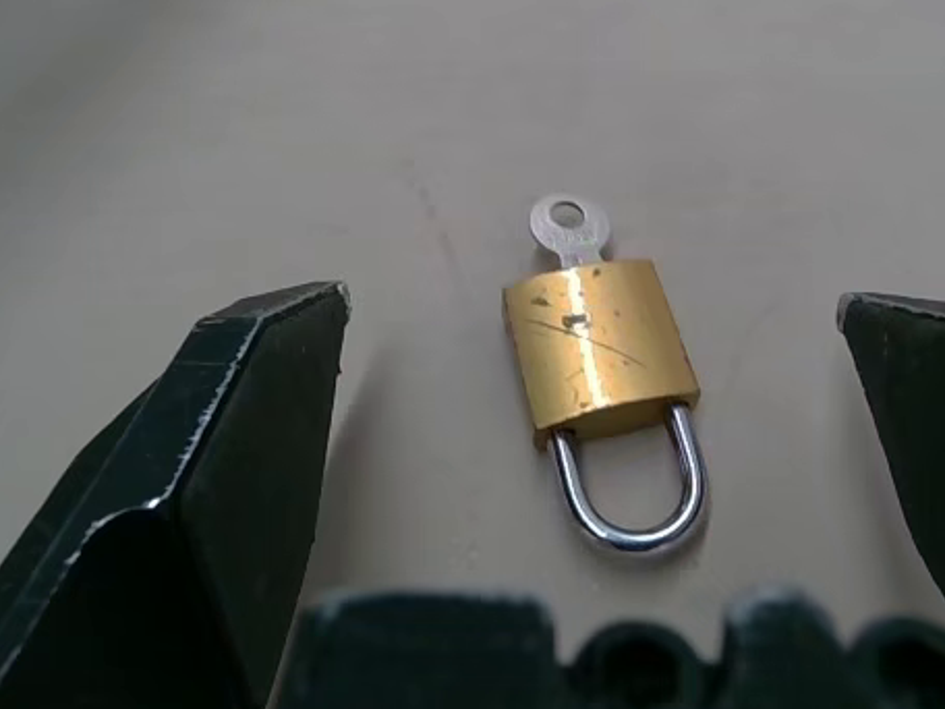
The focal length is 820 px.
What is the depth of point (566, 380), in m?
0.104
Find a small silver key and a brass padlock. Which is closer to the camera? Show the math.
Small silver key: at (568, 224), depth ≈ 12.6 cm
Brass padlock: at (604, 365), depth ≈ 10.5 cm
Compare the depths: 10.5 < 12.6
Answer: brass padlock
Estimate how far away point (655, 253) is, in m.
0.123
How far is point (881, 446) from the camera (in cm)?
9.9
